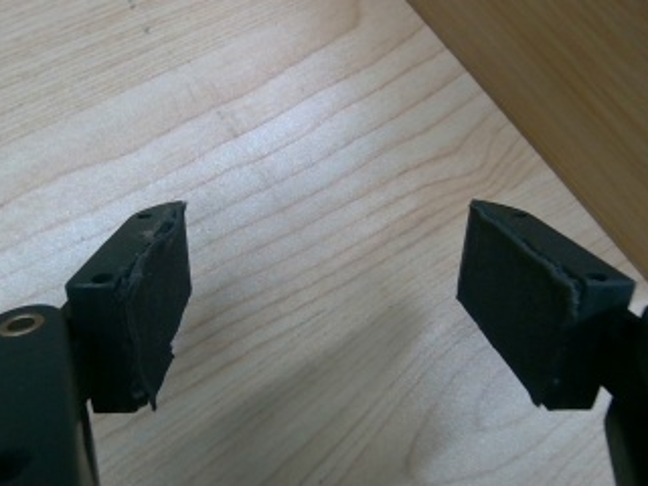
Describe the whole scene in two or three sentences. A pale wooden surface with curving grain lines fills most of the view, and a darker brown wood-grained area shows in the upper right corner. Black gripper fingers reach in from the left and right sides. No loose objects are lying on the pale surface.
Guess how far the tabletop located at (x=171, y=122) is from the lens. 126 millimetres
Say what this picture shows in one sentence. Two black gripper fingers are spread apart above a light wooden surface with nothing between them.
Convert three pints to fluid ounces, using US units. 48 US fluid ounces
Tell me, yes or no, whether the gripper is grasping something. No, the gripper is empty.
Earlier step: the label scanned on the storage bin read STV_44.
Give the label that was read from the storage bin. STV_44
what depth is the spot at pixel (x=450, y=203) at 129 millimetres
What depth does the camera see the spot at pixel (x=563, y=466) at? 111 millimetres
